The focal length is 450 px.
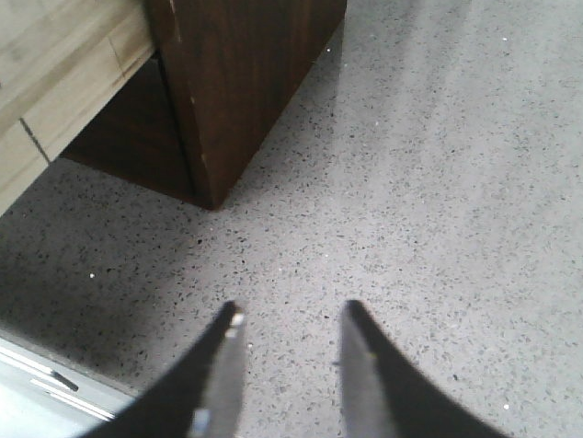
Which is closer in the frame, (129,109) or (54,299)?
(129,109)

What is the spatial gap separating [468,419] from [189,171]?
0.22 meters

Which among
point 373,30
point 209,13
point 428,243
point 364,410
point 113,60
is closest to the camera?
point 364,410

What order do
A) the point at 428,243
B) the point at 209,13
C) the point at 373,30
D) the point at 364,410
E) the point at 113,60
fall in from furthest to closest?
the point at 373,30, the point at 428,243, the point at 209,13, the point at 113,60, the point at 364,410

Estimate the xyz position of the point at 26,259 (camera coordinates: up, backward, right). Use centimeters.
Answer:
(-2.4, -27.3, -15.8)

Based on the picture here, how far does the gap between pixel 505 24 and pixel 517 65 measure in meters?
0.06

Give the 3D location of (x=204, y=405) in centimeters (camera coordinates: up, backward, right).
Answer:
(-2.9, -7.1, -1.3)

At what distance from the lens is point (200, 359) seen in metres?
0.09

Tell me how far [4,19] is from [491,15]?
42.5 cm

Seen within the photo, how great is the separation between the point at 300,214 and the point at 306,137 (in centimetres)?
7.0

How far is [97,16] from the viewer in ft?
0.53

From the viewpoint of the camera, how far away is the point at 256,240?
0.921ft

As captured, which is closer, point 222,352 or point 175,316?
point 222,352

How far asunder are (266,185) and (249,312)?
0.09 m

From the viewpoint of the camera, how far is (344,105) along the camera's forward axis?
1.153 feet

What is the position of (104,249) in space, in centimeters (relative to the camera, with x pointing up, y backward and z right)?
(-1.9, -27.7, -11.4)

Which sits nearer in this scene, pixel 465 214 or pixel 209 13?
pixel 209 13

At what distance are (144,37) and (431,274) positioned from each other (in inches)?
7.78

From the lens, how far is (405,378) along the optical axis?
0.08 meters

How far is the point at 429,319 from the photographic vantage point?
0.25 metres

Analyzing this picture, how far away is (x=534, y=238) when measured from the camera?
282 millimetres

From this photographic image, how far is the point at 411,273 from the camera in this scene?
268mm

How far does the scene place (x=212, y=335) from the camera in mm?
94
